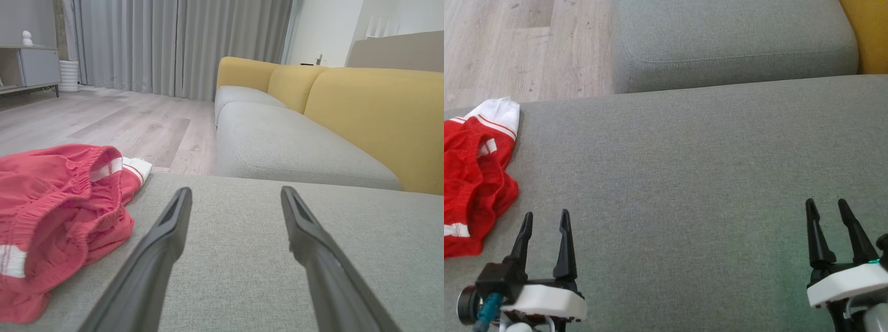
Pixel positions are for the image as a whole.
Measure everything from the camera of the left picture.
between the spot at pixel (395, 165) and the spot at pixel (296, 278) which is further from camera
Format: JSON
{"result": "spot at pixel (395, 165)"}
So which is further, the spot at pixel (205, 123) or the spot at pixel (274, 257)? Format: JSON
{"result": "spot at pixel (205, 123)"}
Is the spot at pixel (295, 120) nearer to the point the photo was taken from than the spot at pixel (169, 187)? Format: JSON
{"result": false}
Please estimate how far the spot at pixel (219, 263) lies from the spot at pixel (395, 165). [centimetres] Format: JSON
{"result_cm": 81.3}
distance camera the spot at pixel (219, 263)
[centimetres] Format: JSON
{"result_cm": 23.9}
